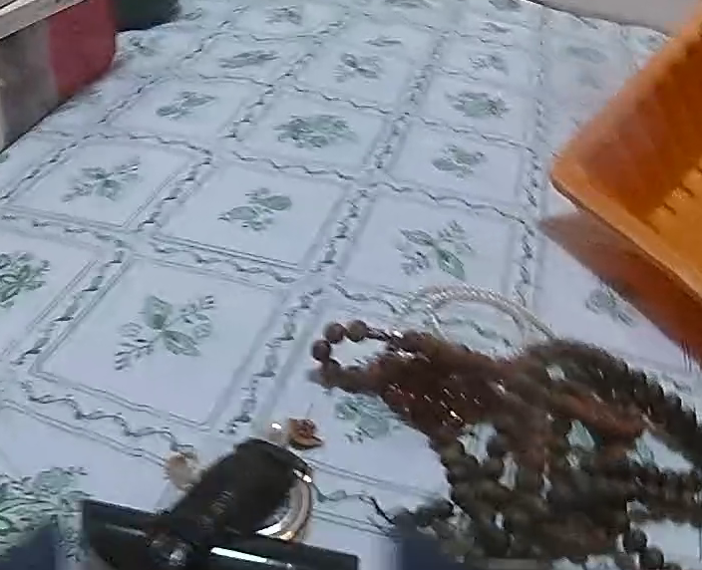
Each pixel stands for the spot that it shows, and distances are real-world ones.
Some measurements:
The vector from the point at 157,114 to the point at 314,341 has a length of 22.4 cm.
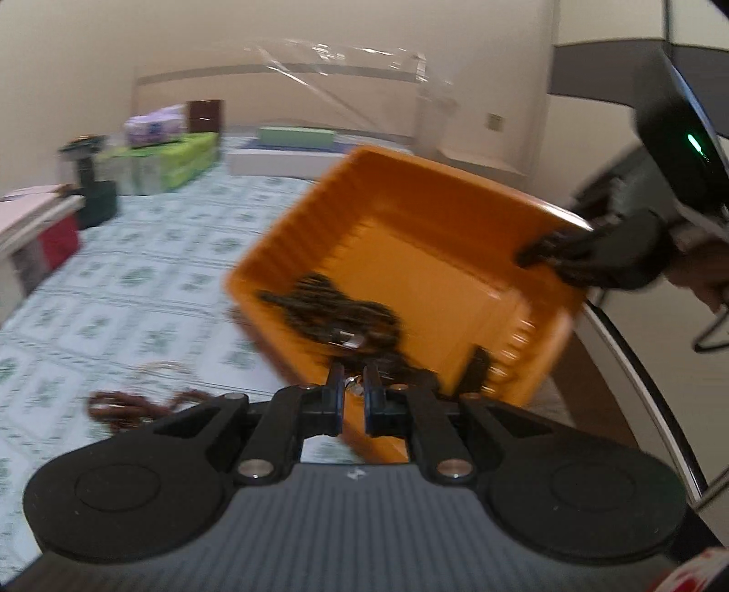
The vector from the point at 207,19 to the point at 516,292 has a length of 193.5 cm.
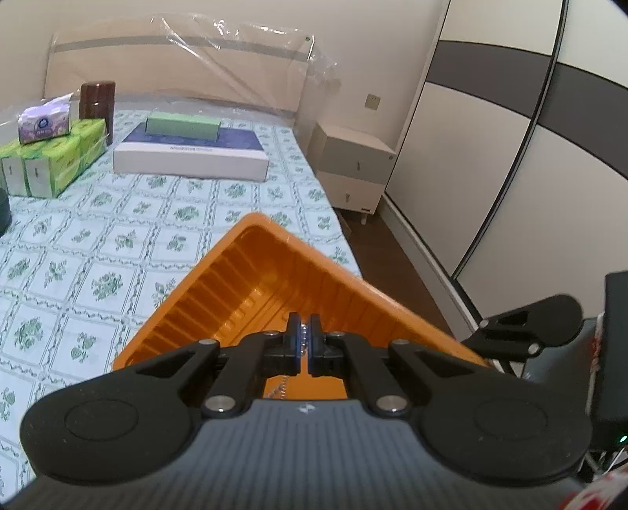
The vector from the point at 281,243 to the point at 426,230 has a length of 134.7 cm.
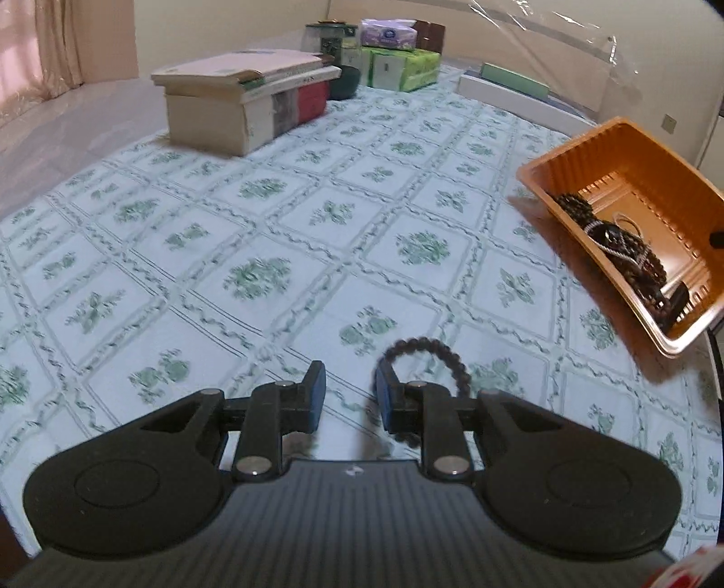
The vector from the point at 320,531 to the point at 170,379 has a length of 15.9 cm.
